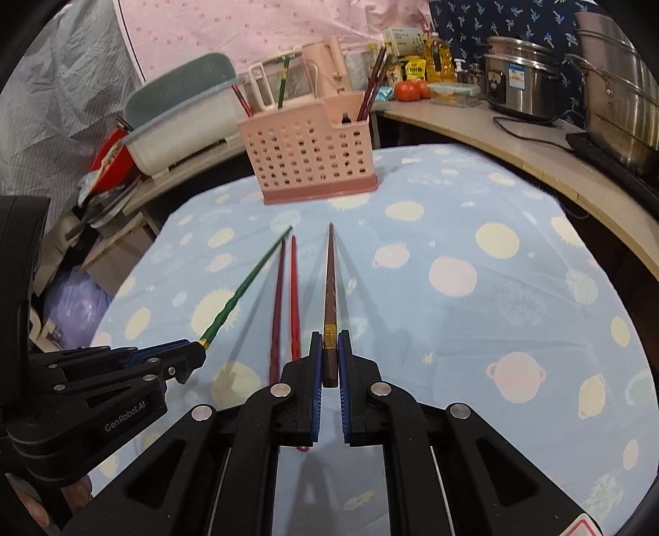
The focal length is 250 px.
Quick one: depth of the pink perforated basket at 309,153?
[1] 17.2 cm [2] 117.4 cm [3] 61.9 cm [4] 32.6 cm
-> 4
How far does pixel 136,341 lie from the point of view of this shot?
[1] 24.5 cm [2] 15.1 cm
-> 1
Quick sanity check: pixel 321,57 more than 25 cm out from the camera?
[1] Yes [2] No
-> 1
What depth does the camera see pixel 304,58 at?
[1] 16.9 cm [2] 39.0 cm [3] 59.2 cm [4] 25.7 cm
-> 3
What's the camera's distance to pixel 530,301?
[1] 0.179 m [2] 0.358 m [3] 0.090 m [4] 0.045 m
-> 1
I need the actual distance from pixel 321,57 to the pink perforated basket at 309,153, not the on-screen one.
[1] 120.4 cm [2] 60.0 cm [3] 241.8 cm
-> 2
